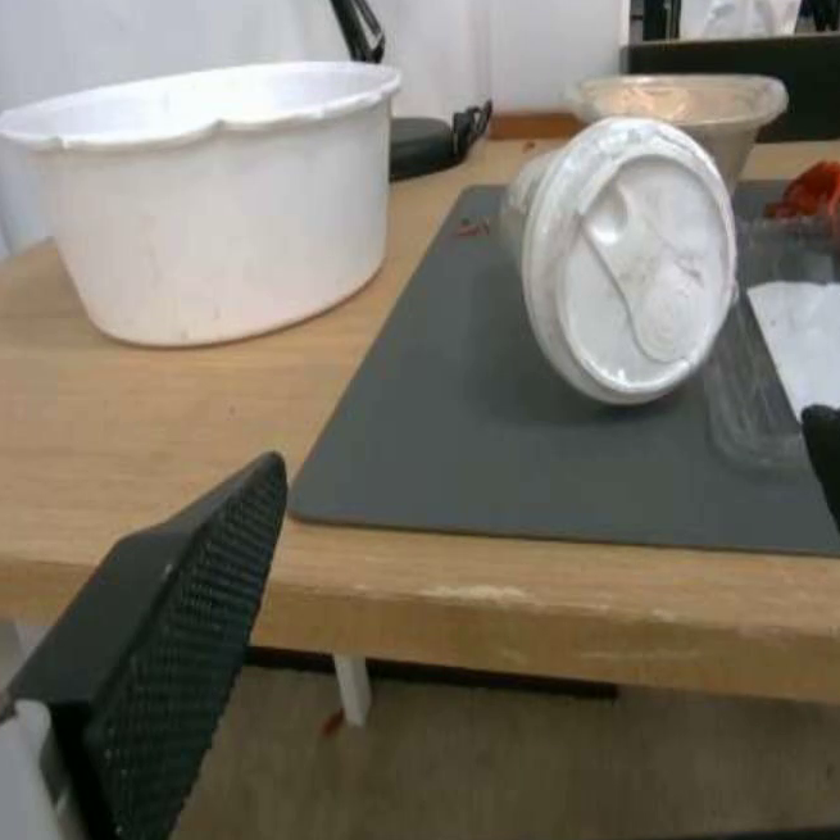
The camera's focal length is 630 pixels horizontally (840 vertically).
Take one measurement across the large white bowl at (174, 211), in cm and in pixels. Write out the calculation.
Actual span ≈ 18.2 cm
Edges: (52, 229), (387, 181)
Span in the image = √((387 - 52)² + (229 - 181)²) = 338 px
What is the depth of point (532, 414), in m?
0.27
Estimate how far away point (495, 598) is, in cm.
19.2
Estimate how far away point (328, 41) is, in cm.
77.8
